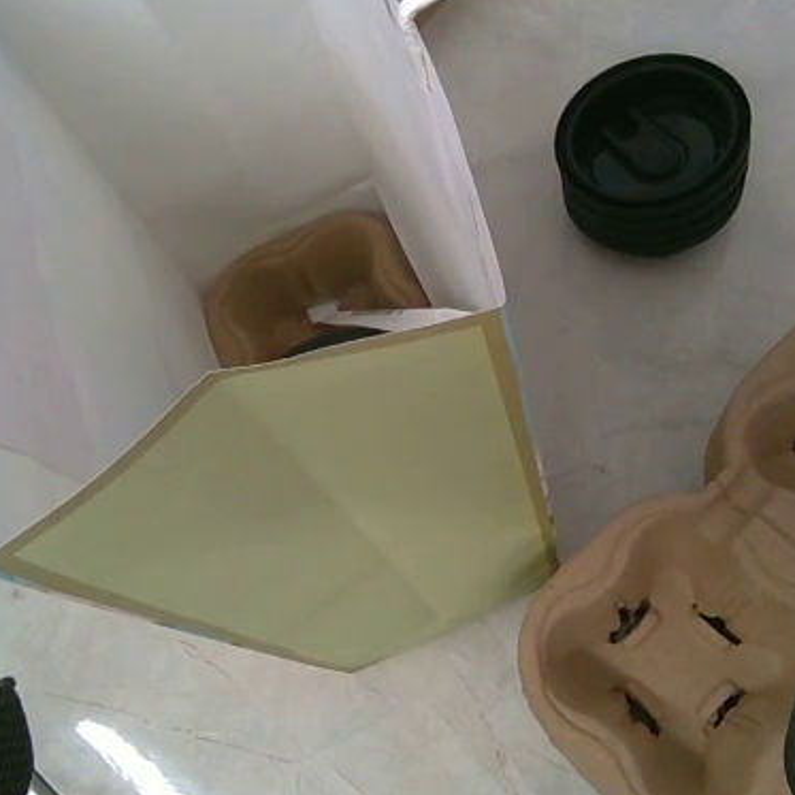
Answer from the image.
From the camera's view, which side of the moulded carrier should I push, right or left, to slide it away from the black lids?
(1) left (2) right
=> (2) right
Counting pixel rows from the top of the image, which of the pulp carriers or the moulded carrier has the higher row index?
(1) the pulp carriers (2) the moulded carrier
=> (1) the pulp carriers
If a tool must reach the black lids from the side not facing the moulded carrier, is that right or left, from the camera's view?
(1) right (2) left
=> (1) right
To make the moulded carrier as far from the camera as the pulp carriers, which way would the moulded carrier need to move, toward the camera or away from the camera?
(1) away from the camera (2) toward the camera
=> (2) toward the camera
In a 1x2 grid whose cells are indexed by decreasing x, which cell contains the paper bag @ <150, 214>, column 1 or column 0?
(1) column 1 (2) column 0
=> (1) column 1
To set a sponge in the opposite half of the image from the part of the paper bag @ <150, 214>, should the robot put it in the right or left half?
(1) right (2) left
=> (1) right
